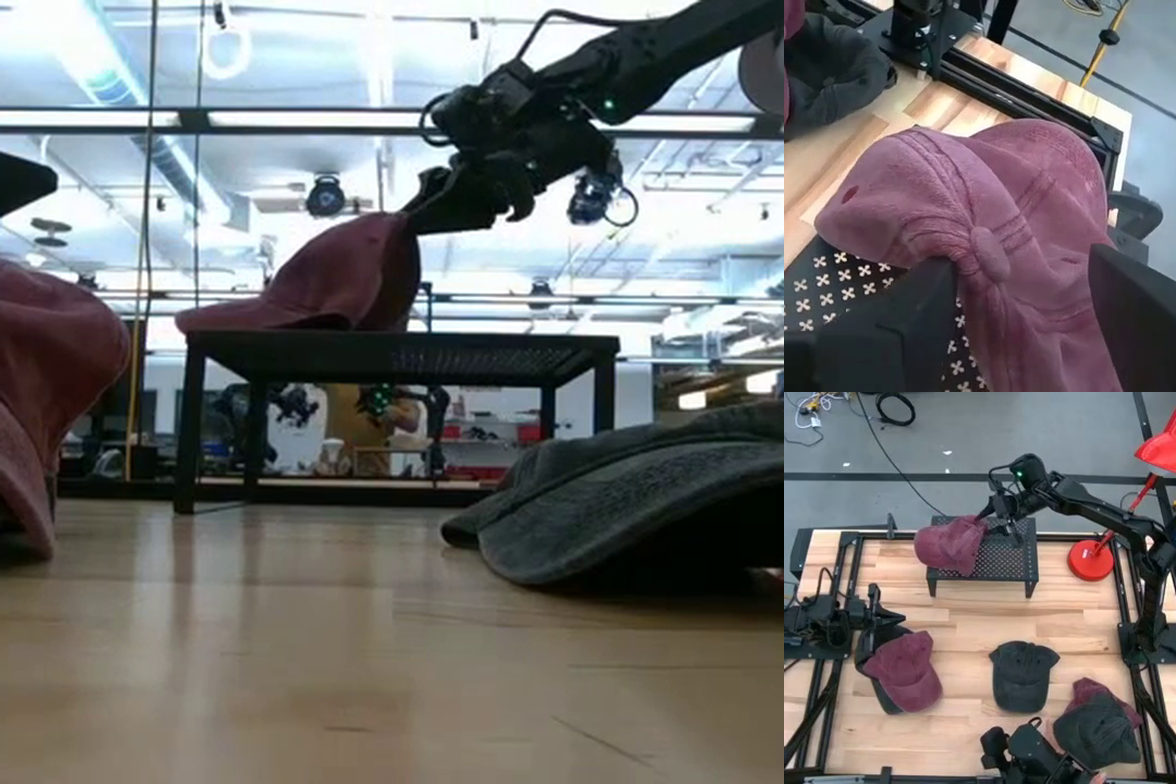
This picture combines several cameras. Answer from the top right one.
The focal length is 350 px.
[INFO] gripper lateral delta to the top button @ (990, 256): 1cm to the left
